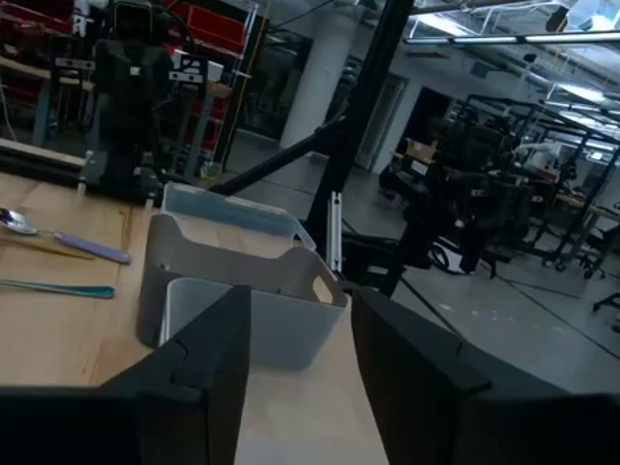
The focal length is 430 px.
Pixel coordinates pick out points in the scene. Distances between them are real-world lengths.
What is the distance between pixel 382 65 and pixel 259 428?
0.602 meters

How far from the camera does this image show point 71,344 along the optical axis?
341mm

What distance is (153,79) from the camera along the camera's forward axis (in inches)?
19.65

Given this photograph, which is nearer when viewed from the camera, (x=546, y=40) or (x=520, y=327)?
(x=520, y=327)

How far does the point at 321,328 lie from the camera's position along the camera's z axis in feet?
1.362

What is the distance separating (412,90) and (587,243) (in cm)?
266.1

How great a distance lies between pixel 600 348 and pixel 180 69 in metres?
4.141

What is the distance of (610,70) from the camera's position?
4.975m

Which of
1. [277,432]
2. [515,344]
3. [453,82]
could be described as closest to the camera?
[277,432]

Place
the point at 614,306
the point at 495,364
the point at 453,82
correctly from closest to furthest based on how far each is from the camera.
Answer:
the point at 495,364, the point at 614,306, the point at 453,82

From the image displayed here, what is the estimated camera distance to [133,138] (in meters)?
0.659

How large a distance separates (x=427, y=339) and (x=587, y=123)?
614.5 cm

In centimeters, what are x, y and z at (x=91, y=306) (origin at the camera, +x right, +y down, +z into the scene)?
(-21.4, 7.2, 39.7)

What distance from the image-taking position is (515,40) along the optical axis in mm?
5045

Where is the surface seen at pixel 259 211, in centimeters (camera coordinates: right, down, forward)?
(-9.1, -3.7, 75.4)

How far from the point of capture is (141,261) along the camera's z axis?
0.519m

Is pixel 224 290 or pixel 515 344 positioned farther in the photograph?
pixel 515 344

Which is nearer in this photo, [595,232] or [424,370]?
[424,370]

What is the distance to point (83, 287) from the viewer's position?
419mm

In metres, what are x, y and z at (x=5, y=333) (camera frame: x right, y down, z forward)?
(-0.249, 0.083, 0.323)

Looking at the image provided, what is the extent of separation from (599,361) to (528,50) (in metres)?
3.565

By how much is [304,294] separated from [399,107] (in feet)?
17.470

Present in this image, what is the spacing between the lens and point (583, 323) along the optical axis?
13.630 feet
